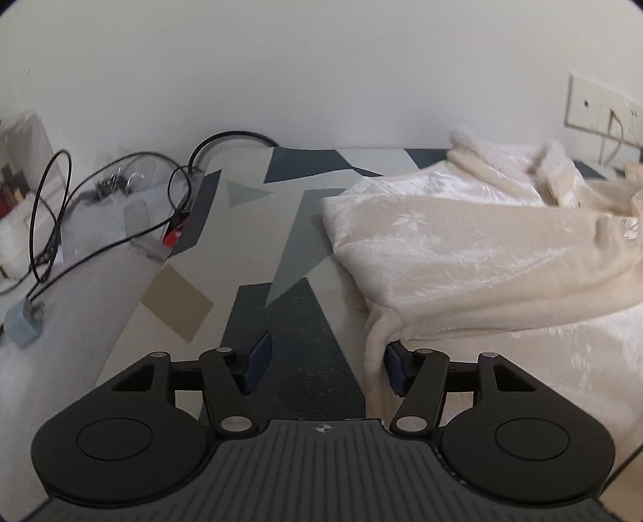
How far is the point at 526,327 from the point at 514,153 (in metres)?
0.240

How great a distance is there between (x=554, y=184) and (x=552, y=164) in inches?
1.41

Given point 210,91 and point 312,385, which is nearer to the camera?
point 312,385

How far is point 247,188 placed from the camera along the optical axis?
1.115ft

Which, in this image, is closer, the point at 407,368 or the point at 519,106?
the point at 407,368

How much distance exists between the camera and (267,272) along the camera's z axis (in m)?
0.240

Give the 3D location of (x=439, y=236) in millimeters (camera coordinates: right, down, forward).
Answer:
(77, -20, 191)

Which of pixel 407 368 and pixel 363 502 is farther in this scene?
pixel 407 368

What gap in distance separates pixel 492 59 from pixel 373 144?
0.742 feet

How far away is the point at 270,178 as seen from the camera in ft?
1.149

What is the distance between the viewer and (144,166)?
39.1 centimetres

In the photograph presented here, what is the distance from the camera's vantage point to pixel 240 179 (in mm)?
350

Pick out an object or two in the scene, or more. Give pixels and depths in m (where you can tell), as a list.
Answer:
- small pale blue block (22, 321)
- white wall (321, 72): 0.328 m
- table (257, 224): 0.290 m

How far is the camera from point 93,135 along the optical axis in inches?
14.01

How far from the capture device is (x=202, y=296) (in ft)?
0.749

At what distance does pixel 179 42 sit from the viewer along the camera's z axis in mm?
282

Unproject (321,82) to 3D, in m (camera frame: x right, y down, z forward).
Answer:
(-0.004, -0.239, 0.337)

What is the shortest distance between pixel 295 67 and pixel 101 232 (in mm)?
323
